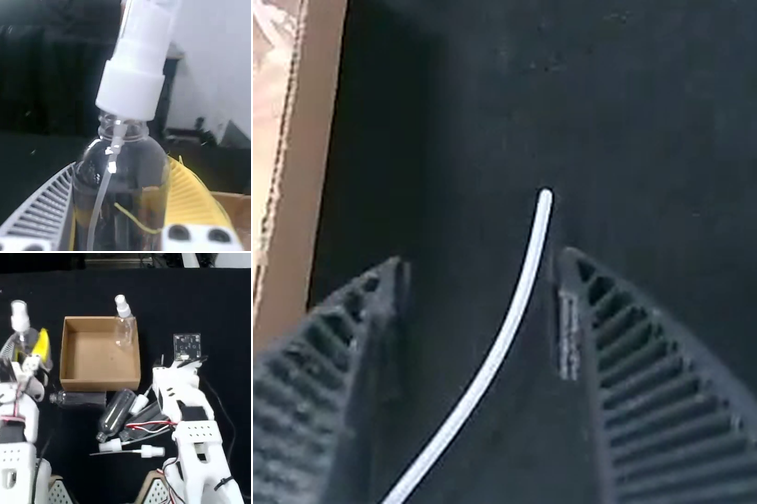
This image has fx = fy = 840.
Is the gap between the camera and the box wall at (294, 133) smaller than 100 mm? True or false? -> False
Find which of the point at (302, 192) and the point at (595, 427) lies farther from the camera. -> I'd go with the point at (302, 192).
Please compute the straight-line distance between the thin white spray tube at (491, 355) and the point at (302, 192). Give it in mm. Roughly is fine. -> Straight line: 59 mm.
Can you tell how far the point at (257, 449) is from the camera, in mm? Roughly is fine. -> I'd estimate 95 mm.
what is distance between the point at (671, 124) and the box wall at (294, 133)
Give it in mm. Roughly is fine. -> Estimated: 100 mm.
Measure the point at (257, 449) to the point at (443, 228), straight line. Give it in mm. Roughly is fine. -> About 124 mm, straight-line.
From this vantage point, how far off is the thin white spray tube at (491, 355), in mm? Roughly is fine. -> Close to 203 mm.
